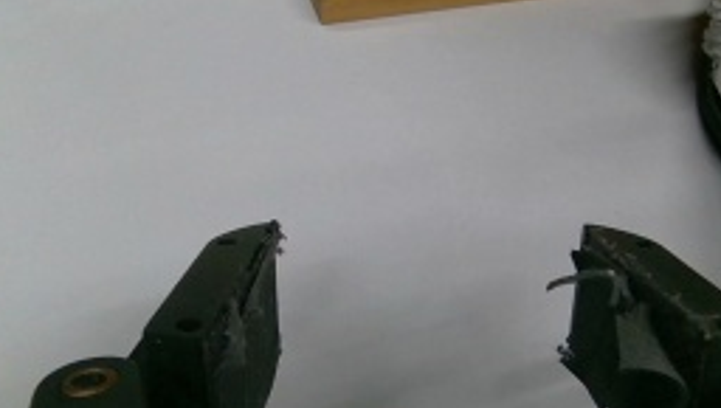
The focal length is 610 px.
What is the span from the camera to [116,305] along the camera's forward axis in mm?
139

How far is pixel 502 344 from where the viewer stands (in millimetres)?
142

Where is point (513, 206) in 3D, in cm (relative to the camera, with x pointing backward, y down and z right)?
(-16.6, 0.1, 4.2)

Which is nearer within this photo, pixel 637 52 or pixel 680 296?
pixel 680 296

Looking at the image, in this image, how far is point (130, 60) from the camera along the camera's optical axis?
186 millimetres

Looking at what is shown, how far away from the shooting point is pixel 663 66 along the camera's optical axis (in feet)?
0.679

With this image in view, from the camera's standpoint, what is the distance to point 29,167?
0.525ft

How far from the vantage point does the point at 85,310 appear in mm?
138

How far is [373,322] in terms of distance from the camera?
14.2 centimetres

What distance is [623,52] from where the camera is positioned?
21.0cm

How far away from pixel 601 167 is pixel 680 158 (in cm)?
2.7

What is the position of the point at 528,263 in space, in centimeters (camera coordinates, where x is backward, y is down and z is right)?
(-15.6, 1.5, 4.3)

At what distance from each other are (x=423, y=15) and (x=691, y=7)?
0.104 meters

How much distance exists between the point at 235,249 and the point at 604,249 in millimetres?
57

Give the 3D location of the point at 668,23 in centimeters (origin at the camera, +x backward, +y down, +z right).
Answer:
(-22.1, -6.5, 11.2)

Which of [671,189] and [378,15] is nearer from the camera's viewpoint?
[671,189]

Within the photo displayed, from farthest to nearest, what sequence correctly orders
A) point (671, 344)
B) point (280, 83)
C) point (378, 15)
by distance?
point (378, 15)
point (280, 83)
point (671, 344)

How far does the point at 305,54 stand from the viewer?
19.4 centimetres

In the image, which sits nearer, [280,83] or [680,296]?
[680,296]

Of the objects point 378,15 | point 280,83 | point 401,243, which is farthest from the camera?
point 378,15

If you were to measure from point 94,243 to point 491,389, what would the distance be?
10.0cm

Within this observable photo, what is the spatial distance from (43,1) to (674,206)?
0.201m

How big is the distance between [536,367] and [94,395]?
0.338 feet
